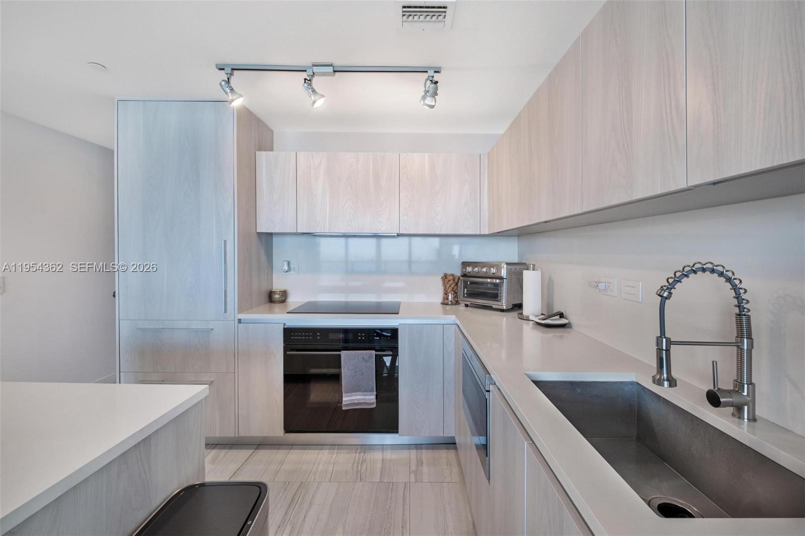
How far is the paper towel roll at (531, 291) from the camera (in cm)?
214.3
